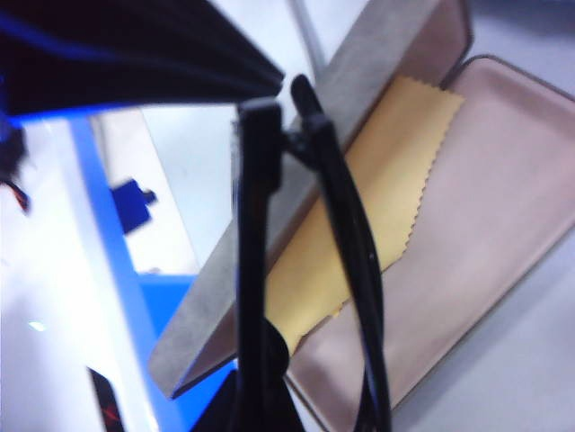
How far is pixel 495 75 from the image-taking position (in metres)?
0.159

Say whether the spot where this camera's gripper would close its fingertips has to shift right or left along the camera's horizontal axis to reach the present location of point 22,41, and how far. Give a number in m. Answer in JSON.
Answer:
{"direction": "left", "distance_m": 0.052}

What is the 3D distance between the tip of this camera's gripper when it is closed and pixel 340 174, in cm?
5.0

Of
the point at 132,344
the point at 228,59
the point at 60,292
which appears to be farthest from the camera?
the point at 60,292

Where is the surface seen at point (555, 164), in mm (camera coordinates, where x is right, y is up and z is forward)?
(94, 18, 146)

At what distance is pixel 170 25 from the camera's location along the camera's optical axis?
107mm

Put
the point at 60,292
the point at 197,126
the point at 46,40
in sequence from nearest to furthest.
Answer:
the point at 46,40, the point at 197,126, the point at 60,292

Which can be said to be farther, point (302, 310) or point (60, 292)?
point (60, 292)

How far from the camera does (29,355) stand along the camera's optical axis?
37.9 cm

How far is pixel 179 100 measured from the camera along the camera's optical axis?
124 mm

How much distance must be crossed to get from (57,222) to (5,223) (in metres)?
0.110

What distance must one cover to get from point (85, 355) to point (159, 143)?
0.584 ft

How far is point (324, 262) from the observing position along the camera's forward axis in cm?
12.8

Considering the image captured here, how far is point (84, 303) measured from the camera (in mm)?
327

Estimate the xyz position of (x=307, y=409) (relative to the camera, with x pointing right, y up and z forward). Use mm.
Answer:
(8, -97, 204)

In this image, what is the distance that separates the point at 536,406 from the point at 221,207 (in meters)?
0.179

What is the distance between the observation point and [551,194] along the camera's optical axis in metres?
0.147

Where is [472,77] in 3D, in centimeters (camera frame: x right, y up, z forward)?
(7.2, 5.5, 16.4)

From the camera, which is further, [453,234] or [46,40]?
[453,234]

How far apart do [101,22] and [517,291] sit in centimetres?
15.9

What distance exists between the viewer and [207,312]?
0.408 ft

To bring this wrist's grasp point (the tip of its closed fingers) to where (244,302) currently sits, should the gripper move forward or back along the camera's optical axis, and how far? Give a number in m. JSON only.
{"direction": "back", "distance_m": 0.019}

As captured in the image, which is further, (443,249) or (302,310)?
(443,249)

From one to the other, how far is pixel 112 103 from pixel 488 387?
16.6 centimetres

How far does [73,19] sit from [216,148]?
15.4 cm

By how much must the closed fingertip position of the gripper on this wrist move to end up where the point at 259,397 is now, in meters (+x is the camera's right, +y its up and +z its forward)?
(0.002, 0.001, -0.014)

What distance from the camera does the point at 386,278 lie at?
0.599 feet
